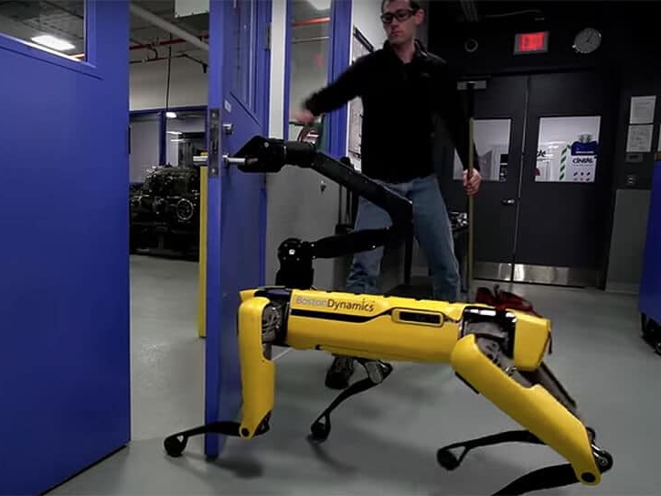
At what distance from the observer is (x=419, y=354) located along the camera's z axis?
3.32ft

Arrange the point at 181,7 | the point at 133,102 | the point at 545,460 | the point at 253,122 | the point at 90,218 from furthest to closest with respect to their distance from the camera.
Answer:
the point at 133,102
the point at 181,7
the point at 253,122
the point at 545,460
the point at 90,218

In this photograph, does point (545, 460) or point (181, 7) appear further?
point (181, 7)

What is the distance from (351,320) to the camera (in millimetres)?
1037

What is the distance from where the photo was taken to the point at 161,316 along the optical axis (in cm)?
290

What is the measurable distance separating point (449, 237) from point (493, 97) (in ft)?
11.7

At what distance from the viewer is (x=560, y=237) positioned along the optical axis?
4.79 metres

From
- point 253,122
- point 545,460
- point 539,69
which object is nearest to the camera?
point 545,460

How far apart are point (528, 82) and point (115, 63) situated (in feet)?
15.2

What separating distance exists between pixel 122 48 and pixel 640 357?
2707mm

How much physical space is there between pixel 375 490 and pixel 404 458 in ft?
0.62

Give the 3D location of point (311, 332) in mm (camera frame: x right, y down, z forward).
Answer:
(-45, 200, 1076)

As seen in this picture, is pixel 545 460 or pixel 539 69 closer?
pixel 545 460

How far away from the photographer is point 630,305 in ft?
12.4

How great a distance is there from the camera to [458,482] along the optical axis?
48.6 inches

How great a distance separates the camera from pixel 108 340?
1.24 m

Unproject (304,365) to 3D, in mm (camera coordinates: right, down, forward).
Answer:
(-119, 545, 2109)

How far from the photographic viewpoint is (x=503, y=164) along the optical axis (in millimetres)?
4963

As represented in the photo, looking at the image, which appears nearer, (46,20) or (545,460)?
(545,460)

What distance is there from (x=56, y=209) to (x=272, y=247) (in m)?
1.10

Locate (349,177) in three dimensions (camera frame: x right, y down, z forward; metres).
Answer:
(0.06, -0.20, 1.33)

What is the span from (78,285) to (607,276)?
472 centimetres

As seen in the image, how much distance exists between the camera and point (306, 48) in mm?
3402
